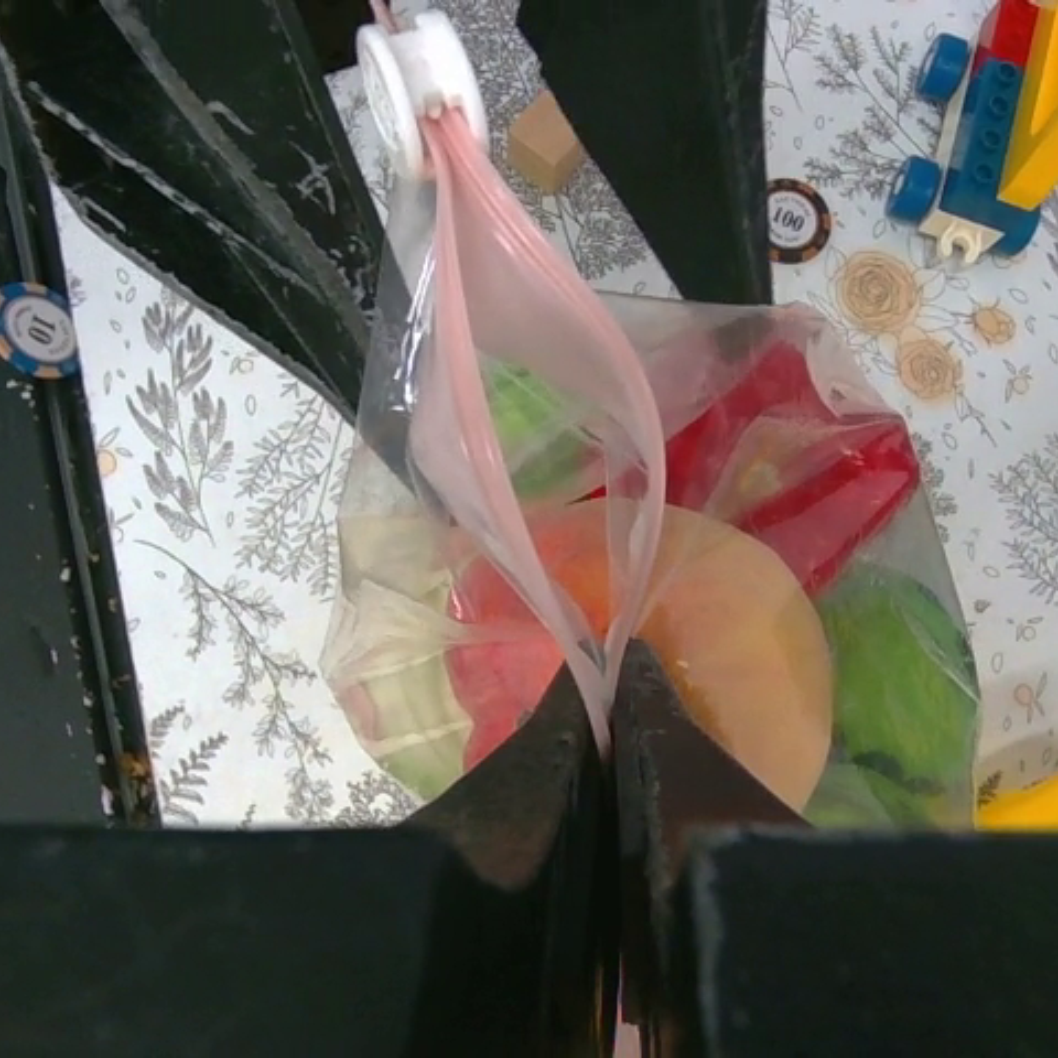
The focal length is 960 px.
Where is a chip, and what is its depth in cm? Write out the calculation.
Pixel: (799, 219)
Opposite edges: (800, 181), (800, 263)
Size in pixels = 263 - 181 = 82 px
Real size ≈ 3.8 cm
Distance = focal length × real size / size in pixels = 960 × 3.8 / 82 = 44.5 cm
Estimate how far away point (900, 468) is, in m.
0.210
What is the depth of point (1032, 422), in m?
0.423
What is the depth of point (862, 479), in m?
0.201
